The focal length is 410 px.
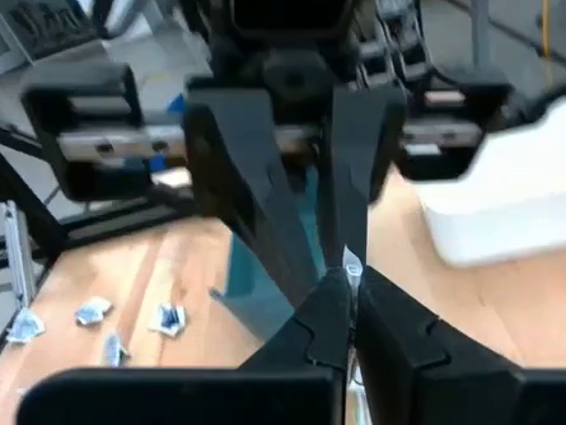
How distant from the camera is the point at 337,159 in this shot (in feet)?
0.465

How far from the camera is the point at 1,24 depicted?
17.558 ft

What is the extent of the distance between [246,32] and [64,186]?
9.4 centimetres

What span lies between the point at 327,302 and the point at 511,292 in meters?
0.347

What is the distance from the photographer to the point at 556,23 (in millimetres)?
3127

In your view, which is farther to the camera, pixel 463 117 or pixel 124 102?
pixel 463 117

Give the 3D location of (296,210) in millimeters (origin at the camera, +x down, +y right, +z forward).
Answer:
(-1, 5, 131)

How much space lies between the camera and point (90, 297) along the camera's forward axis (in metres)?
0.558

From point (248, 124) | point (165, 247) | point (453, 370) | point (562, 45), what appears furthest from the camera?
point (562, 45)

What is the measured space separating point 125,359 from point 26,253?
27.8 centimetres

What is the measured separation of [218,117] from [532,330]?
0.321 metres

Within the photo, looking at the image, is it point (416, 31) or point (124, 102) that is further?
point (416, 31)

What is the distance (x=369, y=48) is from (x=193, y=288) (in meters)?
2.027

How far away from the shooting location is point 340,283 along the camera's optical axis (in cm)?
9.1

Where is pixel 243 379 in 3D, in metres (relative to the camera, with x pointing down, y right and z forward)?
(0.014, -0.003, 0.034)

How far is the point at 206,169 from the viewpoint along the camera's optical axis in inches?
6.11

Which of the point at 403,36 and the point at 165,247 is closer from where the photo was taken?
the point at 165,247

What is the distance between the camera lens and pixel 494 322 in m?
0.342

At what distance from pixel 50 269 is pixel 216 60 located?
1.973 feet

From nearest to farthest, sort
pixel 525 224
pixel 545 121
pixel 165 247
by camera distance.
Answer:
pixel 525 224, pixel 545 121, pixel 165 247

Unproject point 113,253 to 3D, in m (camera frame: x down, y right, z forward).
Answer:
(0.061, -0.250, 0.623)

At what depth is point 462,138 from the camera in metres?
0.182

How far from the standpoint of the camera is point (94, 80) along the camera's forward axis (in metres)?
0.143
